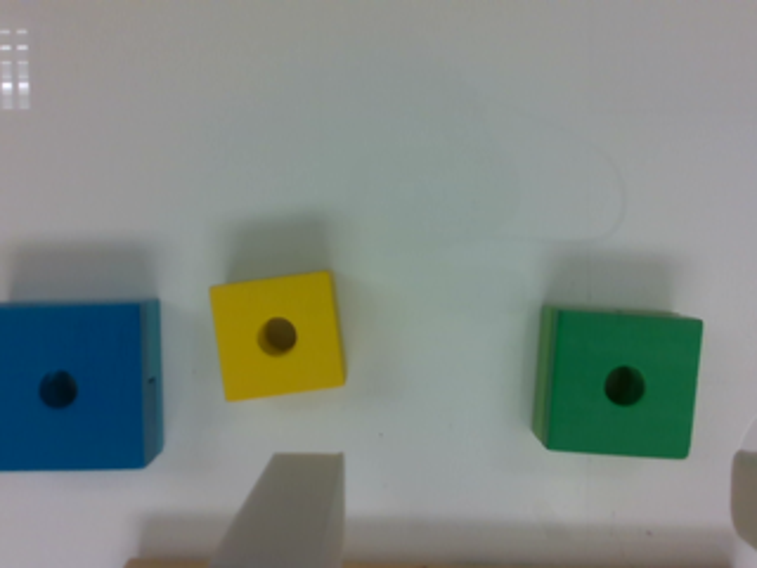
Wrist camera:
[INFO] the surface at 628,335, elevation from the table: 3.0 cm
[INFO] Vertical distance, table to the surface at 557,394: 3.1 cm
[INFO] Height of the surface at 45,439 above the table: 3.2 cm
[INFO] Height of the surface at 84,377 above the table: 3.1 cm
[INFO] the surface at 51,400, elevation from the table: 2.7 cm
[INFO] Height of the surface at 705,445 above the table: 0.0 cm
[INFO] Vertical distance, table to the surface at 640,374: 3.0 cm
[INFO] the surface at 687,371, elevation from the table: 3.1 cm
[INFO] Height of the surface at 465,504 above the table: 0.0 cm
